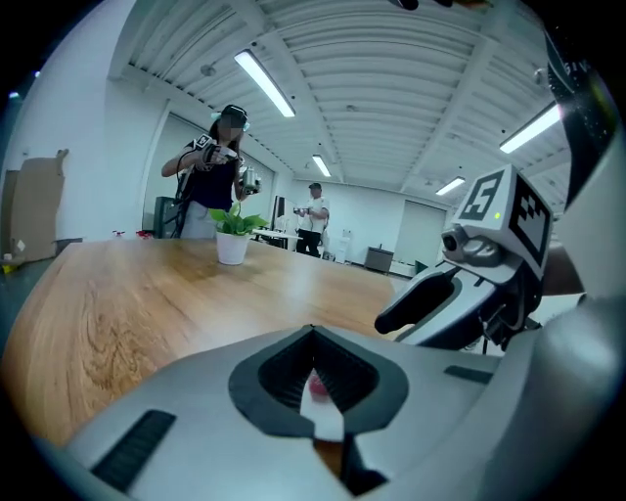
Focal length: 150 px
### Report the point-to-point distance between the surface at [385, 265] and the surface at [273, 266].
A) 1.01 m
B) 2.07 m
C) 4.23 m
C

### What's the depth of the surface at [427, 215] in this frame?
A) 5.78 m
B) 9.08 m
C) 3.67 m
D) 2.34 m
C

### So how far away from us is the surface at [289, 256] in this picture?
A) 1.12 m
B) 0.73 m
B

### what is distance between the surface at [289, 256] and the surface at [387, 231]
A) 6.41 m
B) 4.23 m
B

